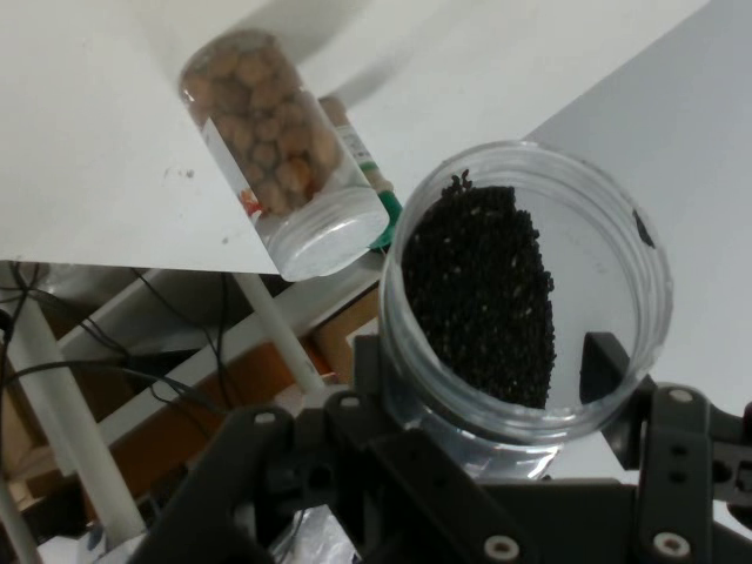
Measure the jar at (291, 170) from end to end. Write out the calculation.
Actual span: about 13.5 cm
Edge pixels: (216, 39), (345, 264)
Span in the image = sqrt((345 - 216)^2 + (264 - 39)^2) = 259 px
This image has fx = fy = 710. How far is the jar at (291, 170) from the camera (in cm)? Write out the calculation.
Distance = focal length * actual span / span in the image = 710 * 13.5 / 259 = 37.0 cm
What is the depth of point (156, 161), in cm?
43.8
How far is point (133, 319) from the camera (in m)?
1.53
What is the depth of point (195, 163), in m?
0.46
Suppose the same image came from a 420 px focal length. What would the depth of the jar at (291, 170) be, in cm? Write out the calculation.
Distance = focal length * actual span / span in the image = 420 * 13.5 / 259 = 21.9 cm
